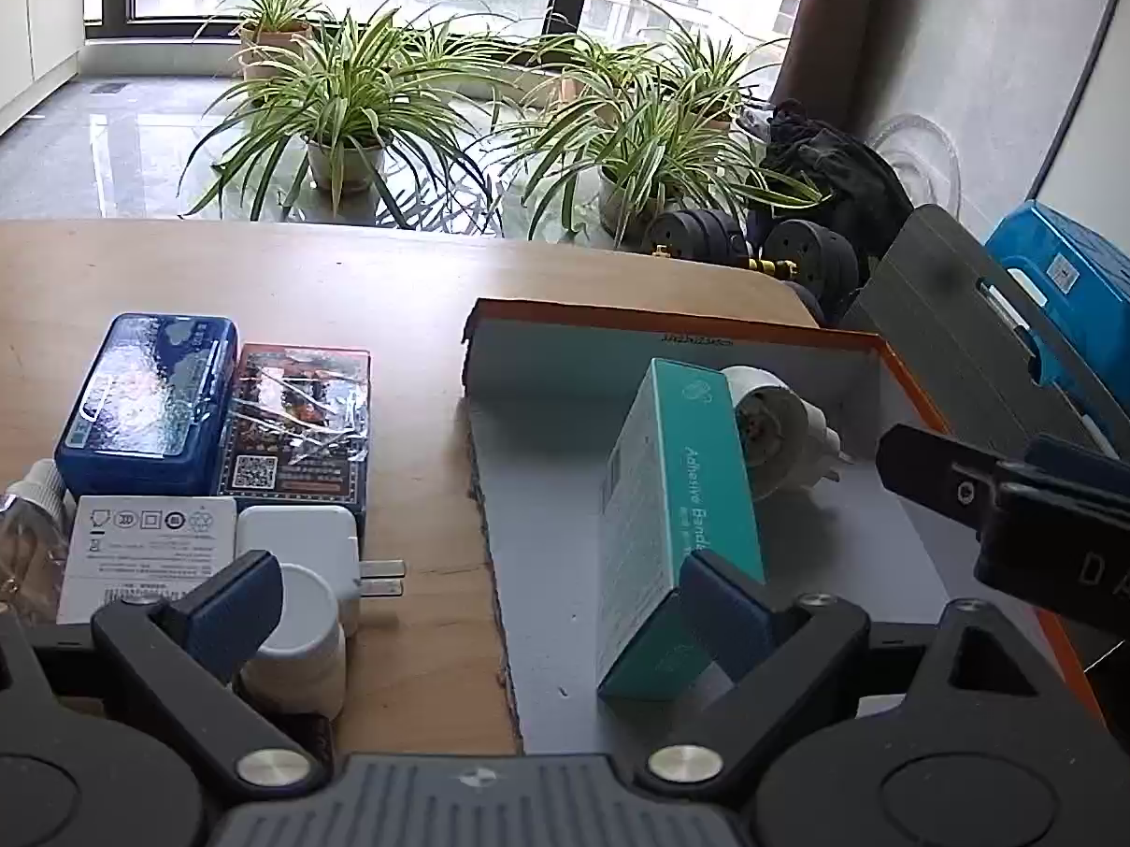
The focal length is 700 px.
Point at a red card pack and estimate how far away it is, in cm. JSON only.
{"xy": [300, 431], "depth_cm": 26.2}
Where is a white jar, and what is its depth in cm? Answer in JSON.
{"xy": [295, 646], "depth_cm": 16.1}
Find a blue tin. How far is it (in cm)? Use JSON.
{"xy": [150, 408], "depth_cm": 23.8}
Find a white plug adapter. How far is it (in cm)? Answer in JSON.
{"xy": [777, 431], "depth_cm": 27.0}
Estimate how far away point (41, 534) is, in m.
0.195
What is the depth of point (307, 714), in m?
0.182
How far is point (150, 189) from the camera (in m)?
1.135
